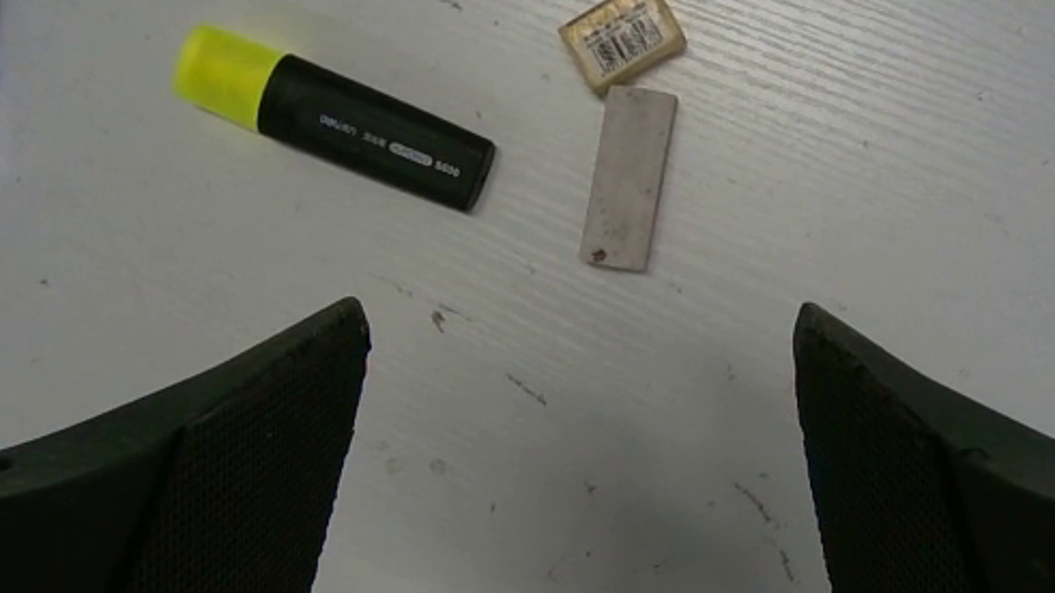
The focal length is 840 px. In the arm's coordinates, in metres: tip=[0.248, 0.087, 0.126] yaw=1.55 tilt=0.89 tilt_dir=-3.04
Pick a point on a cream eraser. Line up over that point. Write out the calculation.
Cream eraser: at (628, 33)
Going straight down, the gripper lands at: (648, 277)
Error right in the picture ≈ -0.005 m
Error up in the picture ≈ 0.074 m
Picture right, in the arm's axes = (cos(yaw), sin(yaw)) = (cos(1.55), sin(1.55)) = (0.021, 1.000)
Picture up, in the arm's axes = (-sin(yaw), cos(yaw)) = (-1.000, 0.021)
Move = error right * picture right + error up * picture up = -0.005 * (0.021, 1.000) + 0.074 * (-1.000, 0.021) = (-0.074, -0.003) m
Goal = tip + move = (0.248, 0.087) + (-0.074, -0.003) = (0.174, 0.084) m
Distance to move = sqrt((-0.074)^2 + (-0.003)^2) = 0.074 m
Lined up to begin with (within 0.02 m)? 0.074 >= 0.02, so no
